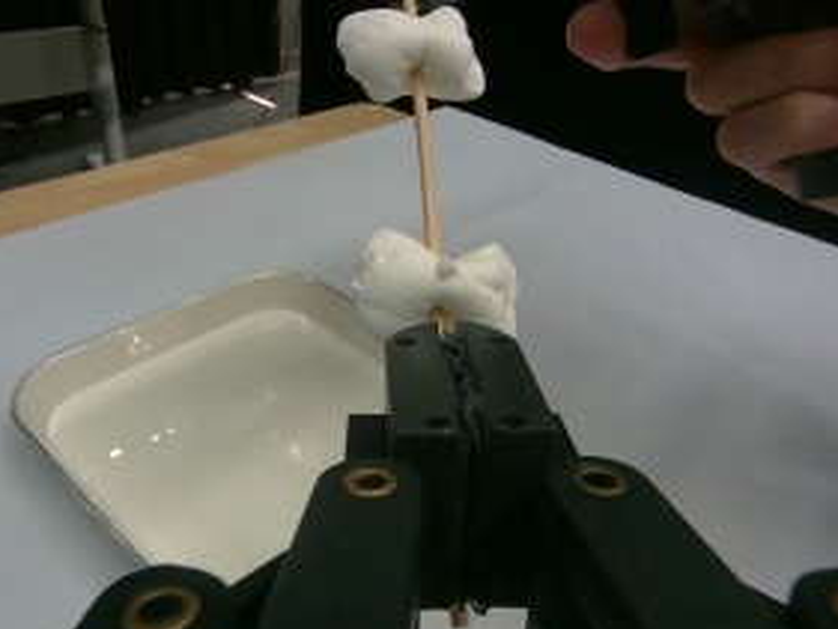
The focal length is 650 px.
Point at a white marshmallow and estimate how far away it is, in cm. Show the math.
Location: (392, 43)
Opposite edges: (344, 53), (472, 53)
Size in pixels = 472 − 344 = 128 px
Real size ≈ 3.3 cm
Distance from the camera = focal length × real size / size in pixels = 650 × 3.3 / 128 = 16.8 cm
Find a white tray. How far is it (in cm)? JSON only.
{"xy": [186, 415], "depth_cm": 26.7}
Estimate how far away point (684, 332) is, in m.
0.36
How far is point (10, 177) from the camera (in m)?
1.73
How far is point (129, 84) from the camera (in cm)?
207.3
